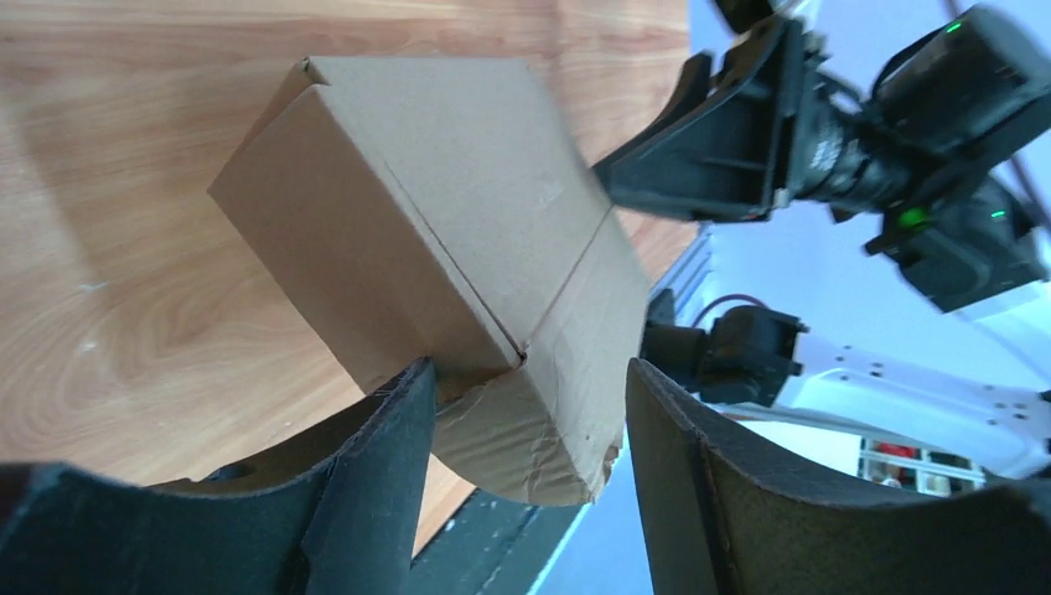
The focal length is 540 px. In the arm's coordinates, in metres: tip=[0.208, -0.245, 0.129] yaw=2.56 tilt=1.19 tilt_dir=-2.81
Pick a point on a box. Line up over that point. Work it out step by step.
Box: at (410, 197)
Going straight down, the gripper lands at: (530, 365)
Offset right in the picture ≈ -0.029 m
Offset up in the picture ≈ 0.043 m
Picture right, in the arm's axes = (cos(yaw), sin(yaw)) = (cos(2.56), sin(2.56)) = (-0.836, 0.549)
Picture up, in the arm's axes = (-sin(yaw), cos(yaw)) = (-0.549, -0.836)
Move = offset right × picture right + offset up × picture up = -0.029 × (-0.836, 0.549) + 0.043 × (-0.549, -0.836) = (0.001, -0.052) m
New position = tip + move = (0.208, -0.245) + (0.001, -0.052) = (0.209, -0.297) m
Length of the move = √(0.001² + (-0.052)²) = 0.052 m
Already lined up (within 0.02 m)? 0.052 ≥ 0.02, so no
